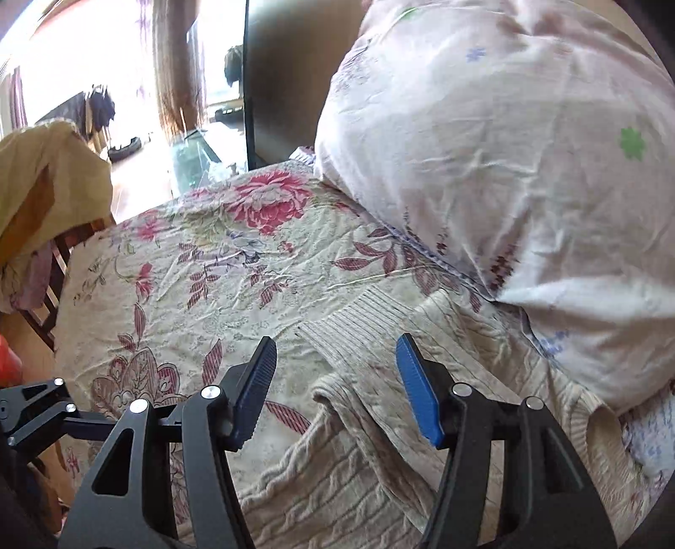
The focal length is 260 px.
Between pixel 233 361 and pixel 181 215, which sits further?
pixel 181 215

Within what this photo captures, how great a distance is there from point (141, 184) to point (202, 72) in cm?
106.8

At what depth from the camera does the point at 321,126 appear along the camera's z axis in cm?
29.2

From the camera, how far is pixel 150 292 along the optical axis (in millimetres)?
203

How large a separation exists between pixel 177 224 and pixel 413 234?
0.895 feet

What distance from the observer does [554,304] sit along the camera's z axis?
13.7cm

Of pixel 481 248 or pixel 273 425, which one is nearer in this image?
pixel 273 425

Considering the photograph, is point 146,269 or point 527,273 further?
point 146,269

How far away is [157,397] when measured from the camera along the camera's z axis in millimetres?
140

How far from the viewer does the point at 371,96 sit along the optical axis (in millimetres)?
211

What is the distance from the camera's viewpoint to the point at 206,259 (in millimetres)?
240

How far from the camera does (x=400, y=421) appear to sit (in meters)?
0.12

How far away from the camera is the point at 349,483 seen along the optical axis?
0.12 metres

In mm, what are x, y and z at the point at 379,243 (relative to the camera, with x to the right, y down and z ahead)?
(43, -32, 260)

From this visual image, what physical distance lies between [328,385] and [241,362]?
0.232ft

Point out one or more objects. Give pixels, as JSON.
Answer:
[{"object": "yellow cloth", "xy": [81, 176]}]

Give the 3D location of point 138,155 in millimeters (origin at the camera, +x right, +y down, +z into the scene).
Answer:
(-2304, -1375, 2121)

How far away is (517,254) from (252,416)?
0.639 feet
